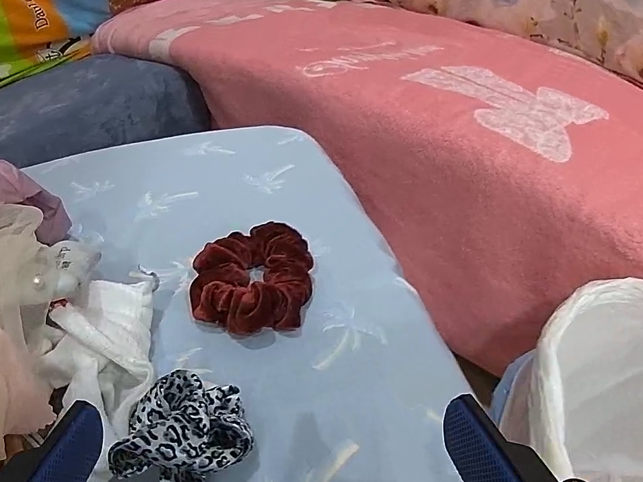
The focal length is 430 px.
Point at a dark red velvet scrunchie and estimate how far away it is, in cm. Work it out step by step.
Pixel: (224, 296)
Edge pixels: (195, 278), (310, 278)
Apparent span = 310 - 195 = 115 px
Real span ~ 6.7 cm
Distance = focal length * real span / apparent span = 430 * 6.7 / 115 = 25.1 cm
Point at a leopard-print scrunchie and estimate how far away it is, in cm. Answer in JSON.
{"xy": [190, 429], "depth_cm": 15.5}
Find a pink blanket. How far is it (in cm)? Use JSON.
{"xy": [513, 173], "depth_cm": 31.2}
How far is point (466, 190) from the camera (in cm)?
35.2
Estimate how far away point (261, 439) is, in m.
0.195
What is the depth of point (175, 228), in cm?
31.4
